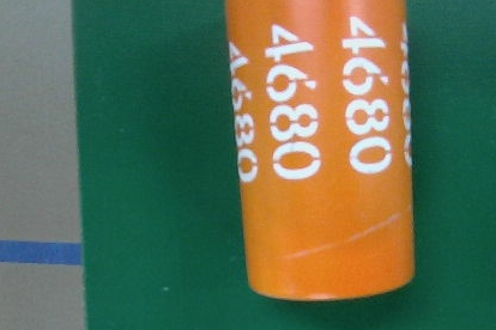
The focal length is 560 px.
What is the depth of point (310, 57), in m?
0.13
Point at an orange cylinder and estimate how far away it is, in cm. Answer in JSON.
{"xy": [321, 139], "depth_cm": 13.2}
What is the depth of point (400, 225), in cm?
14.4
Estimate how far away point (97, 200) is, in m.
0.17
